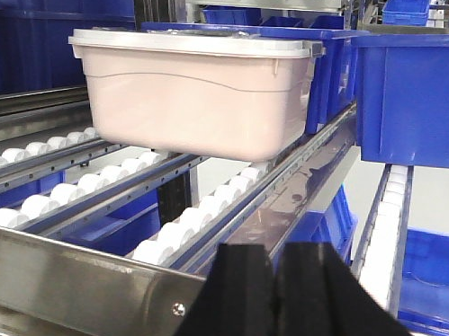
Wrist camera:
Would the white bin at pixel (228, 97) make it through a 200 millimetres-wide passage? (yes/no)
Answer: yes
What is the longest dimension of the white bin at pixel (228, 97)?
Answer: 291 millimetres
